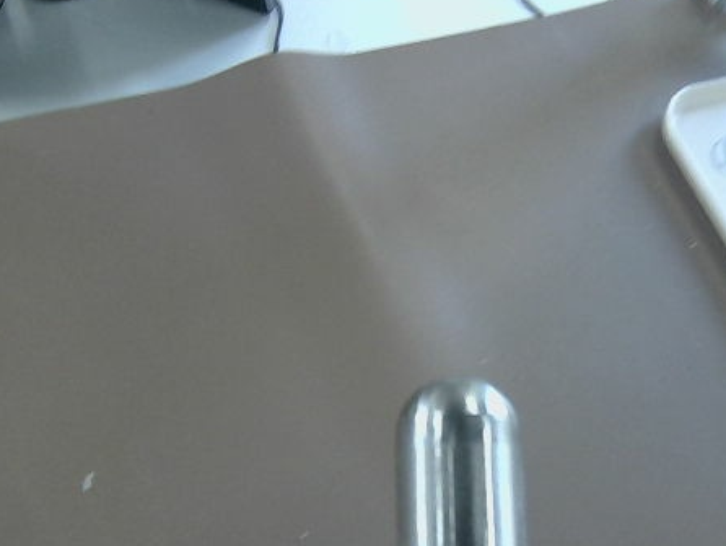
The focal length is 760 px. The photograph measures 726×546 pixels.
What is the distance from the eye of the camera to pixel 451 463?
4.86 inches

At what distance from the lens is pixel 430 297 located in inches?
18.37

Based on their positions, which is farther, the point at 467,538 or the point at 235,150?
the point at 235,150

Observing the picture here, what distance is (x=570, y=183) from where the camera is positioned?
53.8 cm

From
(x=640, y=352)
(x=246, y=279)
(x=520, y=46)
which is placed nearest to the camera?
(x=246, y=279)

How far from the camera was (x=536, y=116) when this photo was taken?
563mm

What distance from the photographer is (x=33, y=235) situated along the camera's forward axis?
0.432m

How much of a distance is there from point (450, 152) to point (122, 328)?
0.249 m

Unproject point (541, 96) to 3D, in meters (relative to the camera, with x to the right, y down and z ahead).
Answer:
(0.135, -0.133, 0.575)

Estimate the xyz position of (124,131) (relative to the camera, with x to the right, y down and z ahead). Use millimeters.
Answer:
(-146, -87, 483)

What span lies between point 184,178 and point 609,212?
28.7cm

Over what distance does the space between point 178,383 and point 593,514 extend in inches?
9.45

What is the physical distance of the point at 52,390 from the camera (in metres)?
0.388

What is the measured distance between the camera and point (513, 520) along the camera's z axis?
122 mm

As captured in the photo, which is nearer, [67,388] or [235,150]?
[67,388]

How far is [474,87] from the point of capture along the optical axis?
0.568m

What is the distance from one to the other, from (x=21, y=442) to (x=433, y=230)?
26.7cm

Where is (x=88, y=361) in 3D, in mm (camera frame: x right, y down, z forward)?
(-142, 46, 401)

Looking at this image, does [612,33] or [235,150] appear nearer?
[235,150]

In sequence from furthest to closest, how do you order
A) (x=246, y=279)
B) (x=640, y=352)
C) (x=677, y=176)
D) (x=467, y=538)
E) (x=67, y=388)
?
1. (x=677, y=176)
2. (x=640, y=352)
3. (x=246, y=279)
4. (x=67, y=388)
5. (x=467, y=538)

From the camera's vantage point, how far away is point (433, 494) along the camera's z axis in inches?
4.79

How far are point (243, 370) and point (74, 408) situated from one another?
86mm

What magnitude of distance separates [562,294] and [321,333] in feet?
0.533
